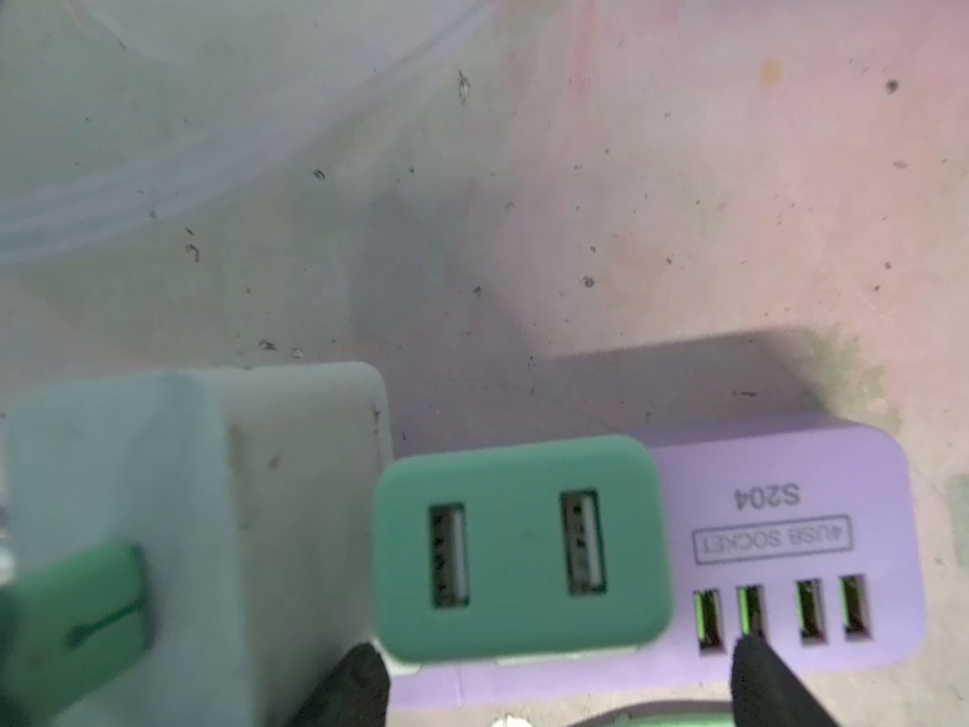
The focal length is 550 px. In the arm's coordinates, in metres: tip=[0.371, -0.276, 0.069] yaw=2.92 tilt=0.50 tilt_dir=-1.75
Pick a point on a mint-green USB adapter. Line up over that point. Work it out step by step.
Mint-green USB adapter: at (522, 552)
Spot straight below the gripper: (562, 538)
Gap right in the picture ≈ -0.005 m
Gap up in the picture ≈ 0.020 m (measured in the arm's xy plane; from this camera angle, the point appears below the landing spot)
Picture right, in the arm's axes = (cos(yaw), sin(yaw)) = (cos(2.92), sin(2.92)) = (-0.976, 0.220)
Picture up, in the arm's axes = (-sin(yaw), cos(yaw)) = (-0.220, -0.976)
Move = gap right * picture right + gap up * picture up = -0.005 * (-0.976, 0.220) + 0.020 * (-0.220, -0.976) = (0.000, -0.021) m
Target = tip + move = (0.371, -0.276) + (0.000, -0.021) = (0.371, -0.297) m
Length of the move = sqrt(0.000^2 + (-0.021)^2) = 0.021 m
Already lined up (within 0.02 m)? 0.021 >= 0.02, so no
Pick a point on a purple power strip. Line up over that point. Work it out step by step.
Purple power strip: at (786, 496)
Spot straight below the gripper: (562, 538)
Gap right in the picture ≈ 0.049 m
Gap up in the picture ≈ 0.017 m
Picture right, in the arm's axes = (cos(yaw), sin(yaw)) = (cos(2.92), sin(2.92)) = (-0.976, 0.220)
Picture up, in the arm's axes = (-sin(yaw), cos(yaw)) = (-0.220, -0.976)
Move = gap right * picture right + gap up * picture up = 0.049 * (-0.976, 0.220) + 0.017 * (-0.220, -0.976) = (-0.052, -0.006) m
Target = tip + move = (0.371, -0.276) + (-0.052, -0.006) = (0.319, -0.282) m
Length of the move = sqrt((-0.052)^2 + (-0.006)^2) = 0.052 m
Already lined up (within 0.02 m)? 0.052 >= 0.02, so no
